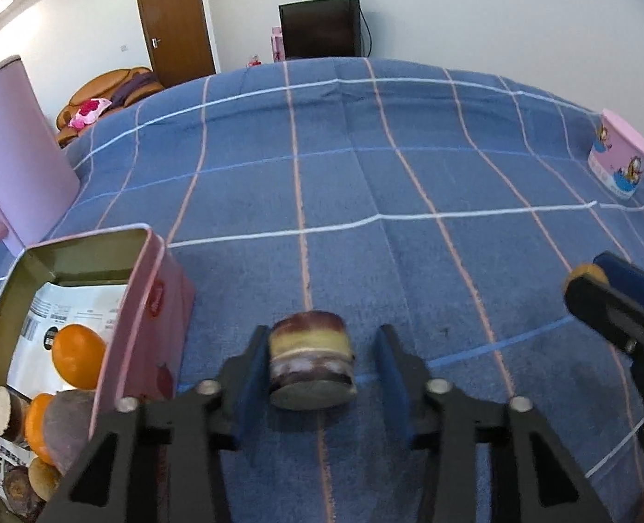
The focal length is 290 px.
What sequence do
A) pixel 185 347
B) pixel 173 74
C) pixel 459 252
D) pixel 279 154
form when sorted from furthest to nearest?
pixel 173 74, pixel 279 154, pixel 459 252, pixel 185 347

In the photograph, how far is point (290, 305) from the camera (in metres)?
0.139

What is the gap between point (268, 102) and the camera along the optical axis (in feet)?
0.802

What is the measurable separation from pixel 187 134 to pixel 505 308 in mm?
309

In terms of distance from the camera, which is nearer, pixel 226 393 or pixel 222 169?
pixel 226 393

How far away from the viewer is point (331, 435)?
99mm

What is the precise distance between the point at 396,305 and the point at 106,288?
0.181 metres

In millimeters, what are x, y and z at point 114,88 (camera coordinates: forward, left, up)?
(2137, 2396, 1999)

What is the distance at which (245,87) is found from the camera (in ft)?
0.804

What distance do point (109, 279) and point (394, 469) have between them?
19.7cm

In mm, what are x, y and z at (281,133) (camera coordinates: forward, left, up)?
(243, 38, 119)

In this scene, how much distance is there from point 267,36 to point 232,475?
9.299ft

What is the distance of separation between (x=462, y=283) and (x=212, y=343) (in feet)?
0.441

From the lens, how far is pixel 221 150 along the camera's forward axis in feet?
0.789

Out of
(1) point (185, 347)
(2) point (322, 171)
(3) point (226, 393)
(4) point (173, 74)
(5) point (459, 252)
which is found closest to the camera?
(3) point (226, 393)

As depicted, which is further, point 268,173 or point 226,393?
point 268,173

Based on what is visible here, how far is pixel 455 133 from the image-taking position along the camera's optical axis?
0.246 metres

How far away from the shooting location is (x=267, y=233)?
0.172 meters

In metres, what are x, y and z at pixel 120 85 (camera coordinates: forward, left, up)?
(2.147, 2.316, 2.011)

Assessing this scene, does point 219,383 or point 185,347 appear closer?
point 219,383

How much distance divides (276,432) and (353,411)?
0.109 ft

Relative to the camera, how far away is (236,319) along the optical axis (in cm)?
13.6

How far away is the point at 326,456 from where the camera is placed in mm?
93
